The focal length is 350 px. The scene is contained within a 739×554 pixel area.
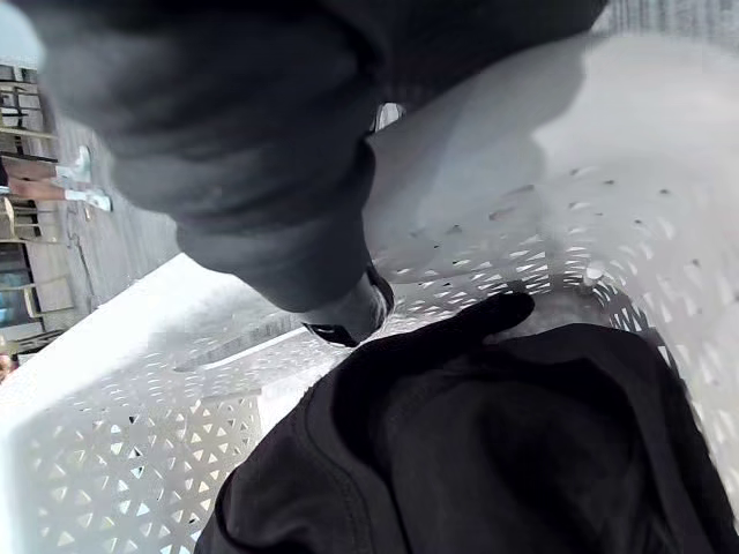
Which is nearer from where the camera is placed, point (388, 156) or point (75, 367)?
point (388, 156)

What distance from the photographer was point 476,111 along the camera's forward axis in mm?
61

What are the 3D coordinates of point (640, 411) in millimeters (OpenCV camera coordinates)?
(84, 37, 104)

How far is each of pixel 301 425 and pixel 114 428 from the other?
14.4cm

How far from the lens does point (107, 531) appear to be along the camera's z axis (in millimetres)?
186

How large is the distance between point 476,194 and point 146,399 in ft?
0.67

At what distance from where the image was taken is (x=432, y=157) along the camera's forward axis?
65 mm

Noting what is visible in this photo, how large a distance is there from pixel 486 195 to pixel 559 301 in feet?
0.41

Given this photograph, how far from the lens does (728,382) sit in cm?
8.5

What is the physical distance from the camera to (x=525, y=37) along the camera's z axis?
58mm

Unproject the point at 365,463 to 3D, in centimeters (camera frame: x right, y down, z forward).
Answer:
(0.2, 5.7, 11.4)

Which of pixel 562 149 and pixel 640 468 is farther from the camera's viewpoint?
pixel 640 468

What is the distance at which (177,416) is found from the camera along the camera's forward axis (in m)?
0.23

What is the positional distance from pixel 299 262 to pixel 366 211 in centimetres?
2.0

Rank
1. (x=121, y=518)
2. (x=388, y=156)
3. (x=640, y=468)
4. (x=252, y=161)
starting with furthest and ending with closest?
1. (x=121, y=518)
2. (x=640, y=468)
3. (x=388, y=156)
4. (x=252, y=161)

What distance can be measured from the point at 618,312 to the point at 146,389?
0.22 metres

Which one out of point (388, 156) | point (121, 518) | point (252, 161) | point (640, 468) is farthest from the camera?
point (121, 518)

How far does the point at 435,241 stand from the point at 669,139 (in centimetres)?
4.5

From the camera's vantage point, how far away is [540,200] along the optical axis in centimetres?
7.6

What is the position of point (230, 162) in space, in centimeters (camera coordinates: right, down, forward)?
(-1.7, -1.7, 4.5)

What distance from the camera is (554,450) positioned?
0.10m

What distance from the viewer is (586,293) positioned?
0.538 ft

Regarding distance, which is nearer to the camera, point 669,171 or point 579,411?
point 669,171
